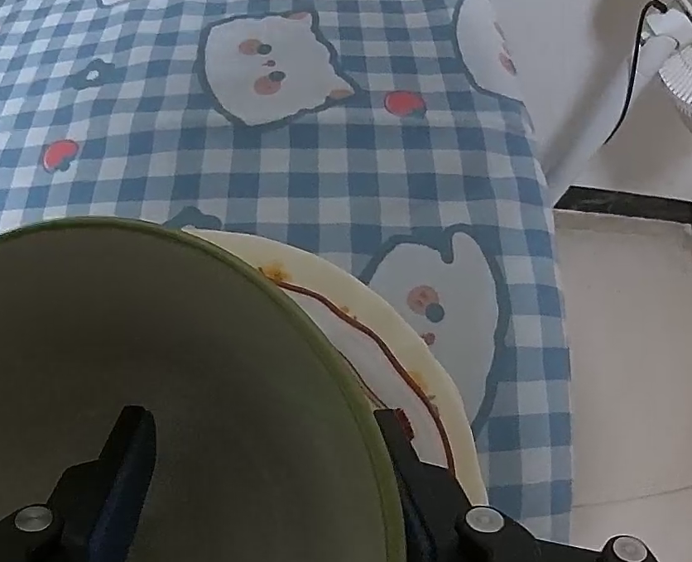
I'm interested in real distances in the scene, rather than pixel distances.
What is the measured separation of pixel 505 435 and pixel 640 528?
0.964 meters

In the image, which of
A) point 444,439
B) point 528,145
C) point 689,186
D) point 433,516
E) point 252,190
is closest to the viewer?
point 433,516

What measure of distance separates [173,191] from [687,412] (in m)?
1.164

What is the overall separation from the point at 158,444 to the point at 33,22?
0.354 metres

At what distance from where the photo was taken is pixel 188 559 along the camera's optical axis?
0.348ft

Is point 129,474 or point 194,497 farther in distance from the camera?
point 194,497

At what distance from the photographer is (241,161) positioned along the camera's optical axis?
0.247m

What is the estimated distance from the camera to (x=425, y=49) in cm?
28.5

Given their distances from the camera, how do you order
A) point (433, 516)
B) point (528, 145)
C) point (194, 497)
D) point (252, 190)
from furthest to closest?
point (528, 145), point (252, 190), point (194, 497), point (433, 516)

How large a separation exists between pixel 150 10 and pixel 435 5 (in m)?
0.193

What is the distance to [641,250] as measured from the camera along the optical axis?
1.076m

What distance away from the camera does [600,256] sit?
1063 mm

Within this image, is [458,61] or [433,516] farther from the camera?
[458,61]

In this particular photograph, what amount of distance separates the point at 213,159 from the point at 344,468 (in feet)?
0.665

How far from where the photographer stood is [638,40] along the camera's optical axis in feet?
1.473

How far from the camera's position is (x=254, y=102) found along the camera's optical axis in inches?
10.36

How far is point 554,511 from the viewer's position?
0.190 m

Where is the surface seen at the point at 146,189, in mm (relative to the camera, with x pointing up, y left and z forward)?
(47, 99, 239)

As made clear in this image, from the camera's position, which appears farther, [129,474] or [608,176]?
[608,176]

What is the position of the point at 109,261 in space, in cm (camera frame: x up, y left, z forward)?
(0.4, 4.6, 9.3)

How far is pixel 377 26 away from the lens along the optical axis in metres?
0.293

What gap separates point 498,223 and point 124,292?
0.619 feet

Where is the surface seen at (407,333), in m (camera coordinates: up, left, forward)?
(-0.017, -0.020, 0.164)
